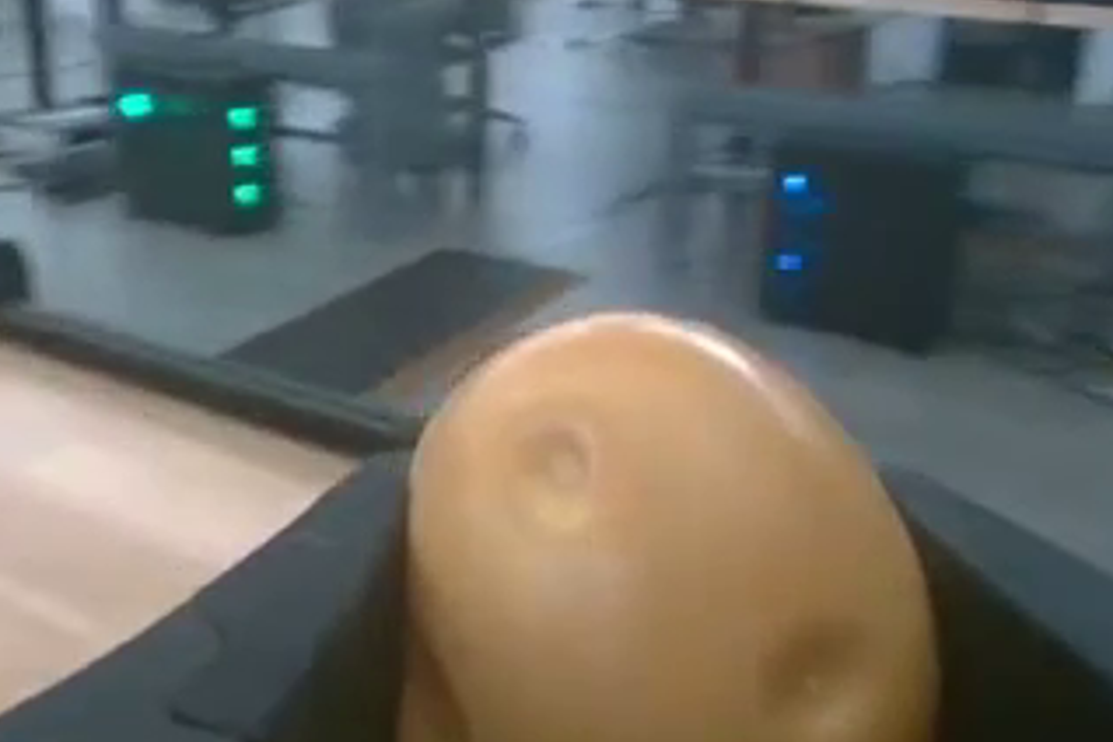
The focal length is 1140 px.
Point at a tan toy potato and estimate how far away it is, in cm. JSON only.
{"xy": [670, 694], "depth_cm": 7.7}
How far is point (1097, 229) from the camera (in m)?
3.652
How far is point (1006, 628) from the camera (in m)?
0.078
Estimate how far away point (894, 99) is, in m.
3.229
